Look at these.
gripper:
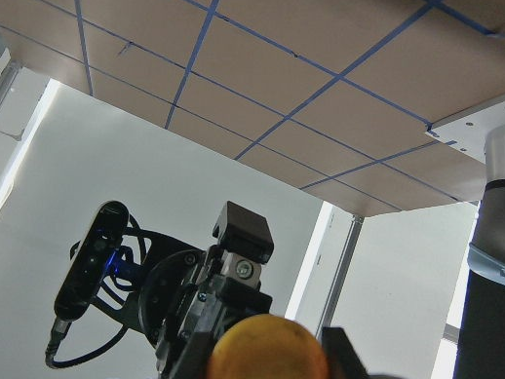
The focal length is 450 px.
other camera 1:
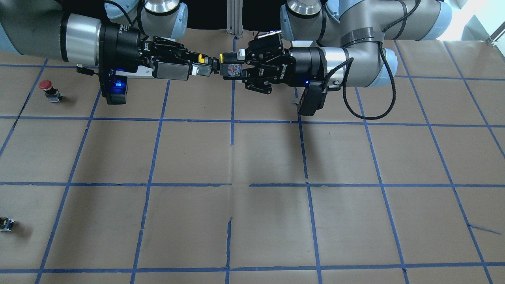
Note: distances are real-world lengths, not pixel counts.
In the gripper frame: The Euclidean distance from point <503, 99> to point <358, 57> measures 8 inches.
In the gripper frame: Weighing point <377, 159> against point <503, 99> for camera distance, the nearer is point <503, 99>.
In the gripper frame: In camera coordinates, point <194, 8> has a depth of 28 inches.
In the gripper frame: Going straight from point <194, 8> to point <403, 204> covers 33 inches.
